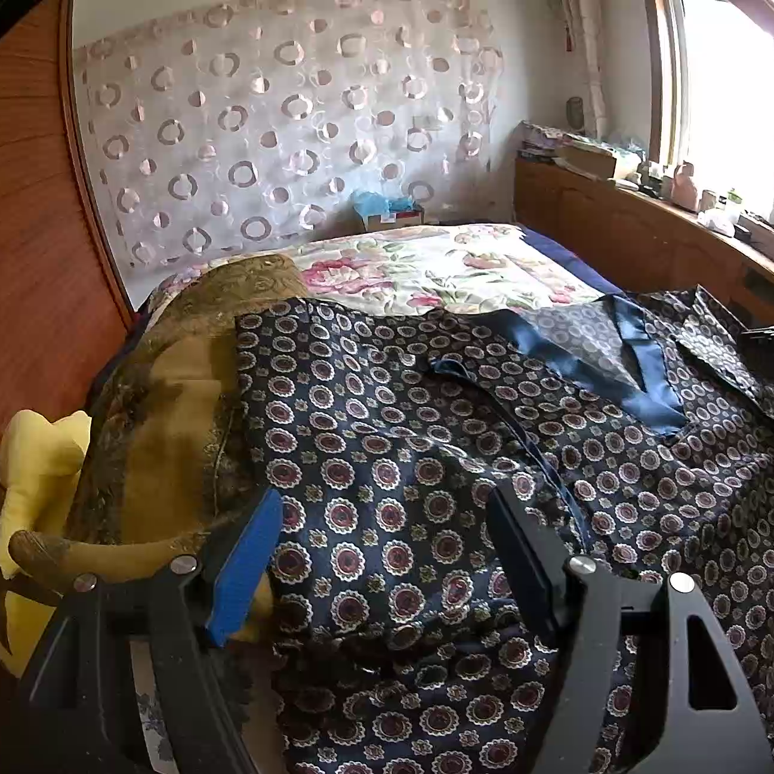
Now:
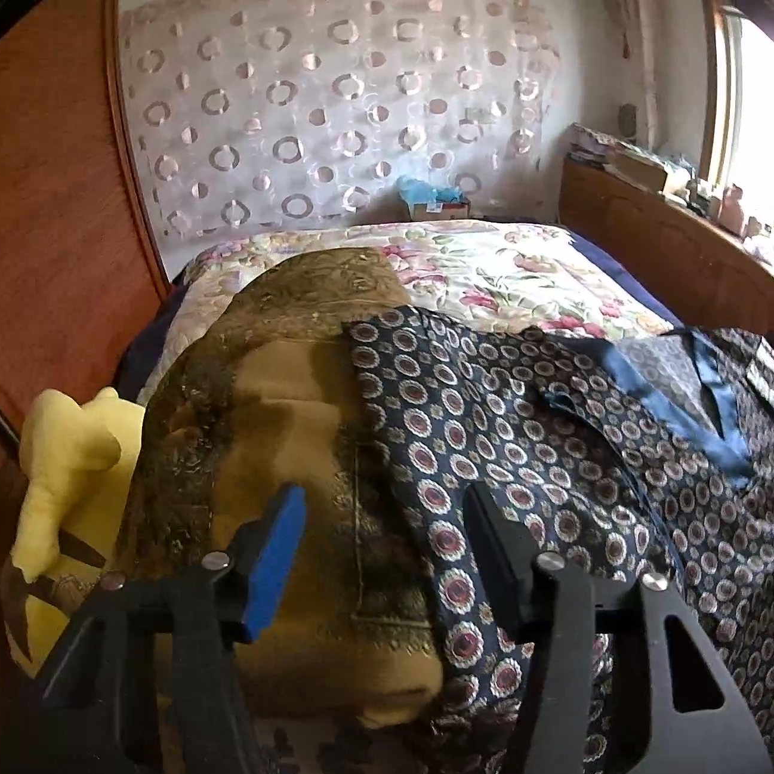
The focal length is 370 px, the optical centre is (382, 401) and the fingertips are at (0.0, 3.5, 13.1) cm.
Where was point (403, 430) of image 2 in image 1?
[265, 392]
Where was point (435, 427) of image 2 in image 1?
[299, 390]
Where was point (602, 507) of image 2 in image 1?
[483, 458]
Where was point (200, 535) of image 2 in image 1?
[116, 490]
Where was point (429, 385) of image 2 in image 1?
[300, 357]
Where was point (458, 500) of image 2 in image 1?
[306, 444]
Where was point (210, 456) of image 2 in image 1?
[130, 432]
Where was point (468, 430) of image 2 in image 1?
[337, 393]
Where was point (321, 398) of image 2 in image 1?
[210, 377]
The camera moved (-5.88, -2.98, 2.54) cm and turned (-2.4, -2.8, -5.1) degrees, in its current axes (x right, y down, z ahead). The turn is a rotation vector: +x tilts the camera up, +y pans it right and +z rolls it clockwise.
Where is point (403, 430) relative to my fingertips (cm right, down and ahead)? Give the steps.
Match in image 1: (265, 392)
Lens distortion: small
Corrected for the turn = (265, 392) rotated by (2.4, 2.8, 5.1) degrees = (286, 367)
Disparity in x = 286 − 403 = -117 px
Pixels from centre = 286 − 382 = -96 px
Depth = (focal length × move right − pixels from centre × move ahead) ÷ disparity = (370 × (-5.88) − (-96) × 2.54) ÷ (-117) = (-2175.6 − (-243.84)) ÷ (-117) = -1931.76 ÷ (-117) = 16.5 cm
Right of the camera = (x − centre x) × depth ÷ focal length = (403 − 382) × 16.5 ÷ 370 = 0.9 cm
Down from the camera = (y − centre y) × depth ÷ focal length = (430 − 401) × 16.5 ÷ 370 = 1.3 cm
From the fingertips = (right, down, depth) − fingertips = (0.9, 1.3, 16.5) − (0.0, 3.5, 13.1) = (0.9, -2.2, 3.4) cm
Is that point where the fingertips would close? no
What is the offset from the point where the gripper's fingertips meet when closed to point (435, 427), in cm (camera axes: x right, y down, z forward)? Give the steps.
Match in image 1: (299, 390)
Lens distortion: small
Corrected for the turn = (299, 390) rotated by (2.4, 2.8, 5.1) degrees = (320, 368)
Disparity in x = 320 − 435 = -115 px
Pixels from centre = 320 − 382 = -62 px
Depth = (focal length × move right − pixels from centre × move ahead) ÷ disparity = (370 × (-5.88) − (-62) × 2.54) ÷ (-115) = (-2175.6 − (-157.48)) ÷ (-115) = -2018.12 ÷ (-115) = 17.5 cm
Right of the camera = (x − centre x) × depth ÷ focal length = (435 − 382) × 17.5 ÷ 370 = 2.5 cm
Down from the camera = (y − centre y) × depth ÷ focal length = (427 − 401) × 17.5 ÷ 370 = 1.2 cm
From the fingertips = (right, down, depth) − fingertips = (2.5, 1.2, 17.5) − (0.0, 3.5, 13.1) = (2.5, -2.3, 4.4) cm
Is that point where the fingertips would close? no
